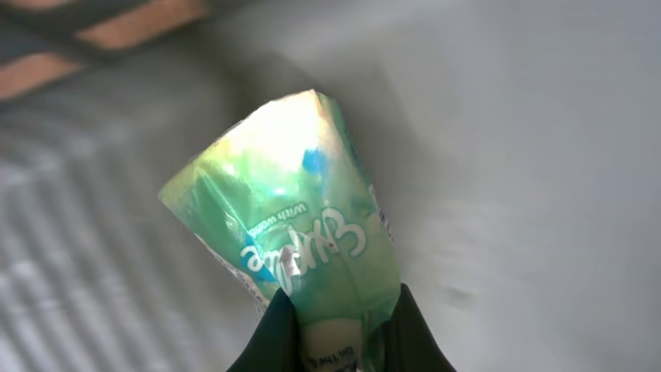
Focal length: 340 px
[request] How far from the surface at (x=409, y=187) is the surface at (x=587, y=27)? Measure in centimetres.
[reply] Around 7 cm.
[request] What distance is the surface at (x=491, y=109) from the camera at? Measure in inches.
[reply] Around 4 in.
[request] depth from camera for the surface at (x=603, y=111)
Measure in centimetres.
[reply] Around 11 cm.
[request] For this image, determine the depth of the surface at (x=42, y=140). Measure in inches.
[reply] Around 4 in.
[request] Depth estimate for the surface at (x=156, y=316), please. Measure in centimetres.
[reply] Around 12 cm.
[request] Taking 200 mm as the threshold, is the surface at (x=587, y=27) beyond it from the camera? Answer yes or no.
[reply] No.
